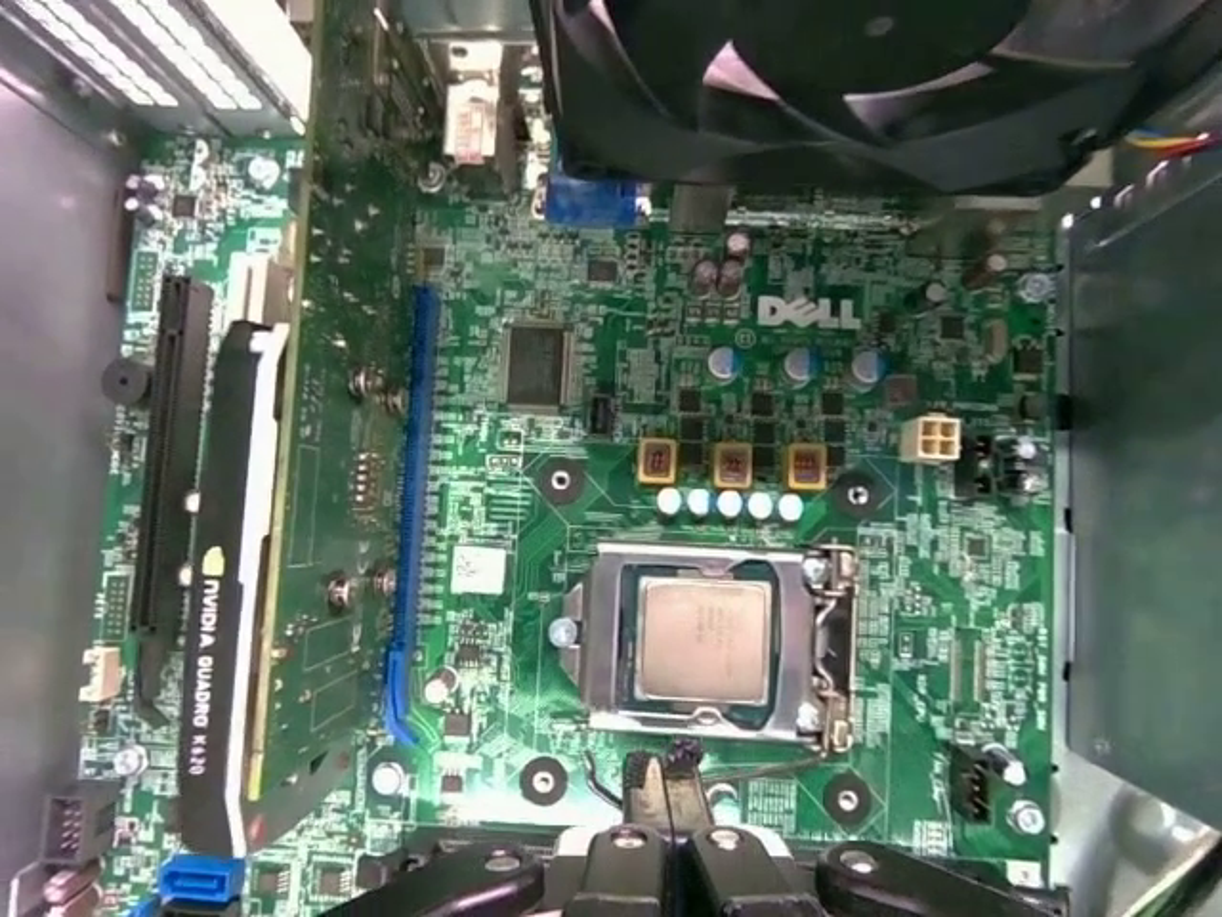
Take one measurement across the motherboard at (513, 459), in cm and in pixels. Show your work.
Physical size ≈ 24.1 cm
Edge pixels: (113, 457), (1052, 464)
Apparent size = sqrt((1052 - 113)^2 + (464 - 457)^2) = 939 px
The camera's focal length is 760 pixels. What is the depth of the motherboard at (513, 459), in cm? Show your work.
Distance = focal length * physical size / apparent size = 760 * 24.1 / 939 = 19.5 cm
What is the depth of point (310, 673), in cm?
13.4
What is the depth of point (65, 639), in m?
0.190
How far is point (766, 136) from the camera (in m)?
0.142
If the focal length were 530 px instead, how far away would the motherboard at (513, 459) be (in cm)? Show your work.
Distance = focal length * physical size / apparent size = 530 * 24.1 / 939 = 13.6 cm
